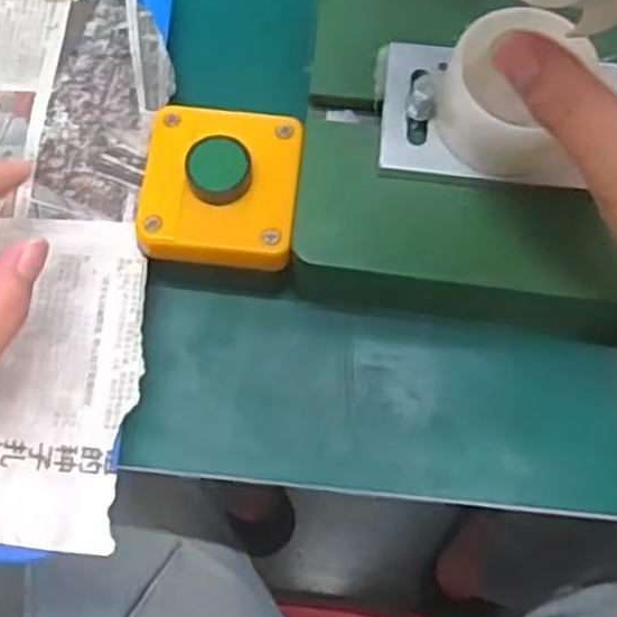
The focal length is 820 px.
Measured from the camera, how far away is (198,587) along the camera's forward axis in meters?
0.56

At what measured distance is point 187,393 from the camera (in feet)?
1.26

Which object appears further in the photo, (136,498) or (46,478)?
(136,498)

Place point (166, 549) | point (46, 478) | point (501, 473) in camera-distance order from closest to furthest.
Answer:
point (46, 478) → point (501, 473) → point (166, 549)

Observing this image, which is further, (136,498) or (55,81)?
(136,498)

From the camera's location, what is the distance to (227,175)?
0.34 m

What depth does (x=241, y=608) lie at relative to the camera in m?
0.57

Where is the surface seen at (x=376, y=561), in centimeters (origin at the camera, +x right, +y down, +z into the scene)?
(8.8, 33.3, 111.1)

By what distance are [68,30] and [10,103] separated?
1.96 inches

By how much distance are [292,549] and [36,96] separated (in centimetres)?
88.3

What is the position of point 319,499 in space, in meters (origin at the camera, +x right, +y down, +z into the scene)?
(0.014, 0.263, 1.148)

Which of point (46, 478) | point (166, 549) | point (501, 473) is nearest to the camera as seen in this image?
point (46, 478)

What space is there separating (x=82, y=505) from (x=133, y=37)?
22.2cm

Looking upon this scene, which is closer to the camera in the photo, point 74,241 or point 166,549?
point 74,241

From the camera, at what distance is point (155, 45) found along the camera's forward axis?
39.0 centimetres

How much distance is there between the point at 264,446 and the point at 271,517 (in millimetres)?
653

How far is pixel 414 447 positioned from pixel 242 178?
14.7 cm

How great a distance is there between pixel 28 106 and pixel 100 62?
0.137 feet

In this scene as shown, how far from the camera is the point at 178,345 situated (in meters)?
0.39

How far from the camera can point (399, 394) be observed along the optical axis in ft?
1.28

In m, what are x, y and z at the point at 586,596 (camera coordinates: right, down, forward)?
(0.193, 0.200, 0.597)

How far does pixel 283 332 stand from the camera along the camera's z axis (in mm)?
395

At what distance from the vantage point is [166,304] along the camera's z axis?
1.277 ft
